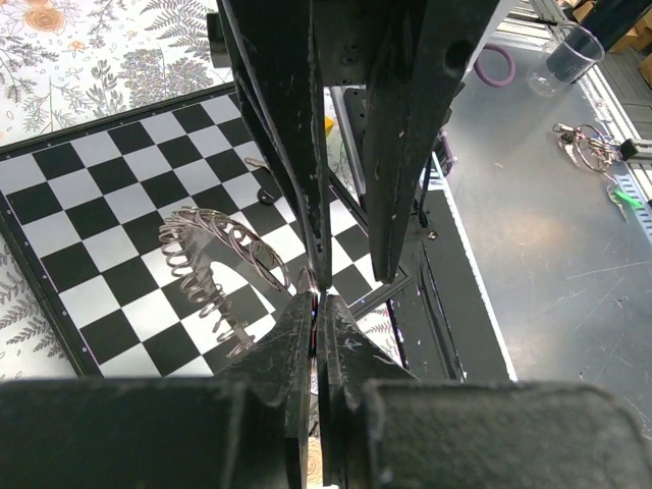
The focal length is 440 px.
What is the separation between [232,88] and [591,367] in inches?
21.25

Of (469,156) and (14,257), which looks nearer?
(14,257)

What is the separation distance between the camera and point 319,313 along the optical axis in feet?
0.393

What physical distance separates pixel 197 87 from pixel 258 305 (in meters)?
0.296

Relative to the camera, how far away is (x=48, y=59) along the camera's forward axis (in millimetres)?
489

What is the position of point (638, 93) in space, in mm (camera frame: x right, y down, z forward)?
(1847, -894, 2566)

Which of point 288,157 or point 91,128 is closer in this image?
point 288,157

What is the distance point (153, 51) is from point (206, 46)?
68 millimetres

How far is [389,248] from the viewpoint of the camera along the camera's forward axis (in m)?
0.145

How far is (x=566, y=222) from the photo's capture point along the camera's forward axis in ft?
2.027

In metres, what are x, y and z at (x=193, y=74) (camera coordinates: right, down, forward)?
(-0.164, -0.209, 0.541)

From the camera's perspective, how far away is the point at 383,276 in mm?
154

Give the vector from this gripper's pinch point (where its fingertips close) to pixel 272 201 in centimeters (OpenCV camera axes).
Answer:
(-5.5, -6.6, 31.5)

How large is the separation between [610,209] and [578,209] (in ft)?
0.223

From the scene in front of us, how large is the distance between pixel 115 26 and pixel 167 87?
0.361 feet

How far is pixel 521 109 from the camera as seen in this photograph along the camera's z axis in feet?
2.329

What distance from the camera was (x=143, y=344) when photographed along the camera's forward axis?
0.361 metres

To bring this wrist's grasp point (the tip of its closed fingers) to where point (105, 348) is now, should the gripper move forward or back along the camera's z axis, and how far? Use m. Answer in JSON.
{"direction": "forward", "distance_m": 0.202}

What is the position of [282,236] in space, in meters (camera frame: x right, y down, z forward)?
(-0.044, -0.008, 0.448)

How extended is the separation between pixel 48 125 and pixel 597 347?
2.206ft

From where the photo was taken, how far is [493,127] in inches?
26.21

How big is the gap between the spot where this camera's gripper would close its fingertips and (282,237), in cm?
30.4

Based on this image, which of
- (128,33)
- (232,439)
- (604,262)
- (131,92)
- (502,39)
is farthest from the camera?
(502,39)

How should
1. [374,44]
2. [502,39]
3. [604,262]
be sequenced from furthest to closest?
[502,39], [604,262], [374,44]

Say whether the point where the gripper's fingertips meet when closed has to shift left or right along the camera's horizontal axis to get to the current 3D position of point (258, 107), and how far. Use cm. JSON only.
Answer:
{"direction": "left", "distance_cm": 2.2}

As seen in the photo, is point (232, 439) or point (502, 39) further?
point (502, 39)

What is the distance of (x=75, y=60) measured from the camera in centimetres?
49.9
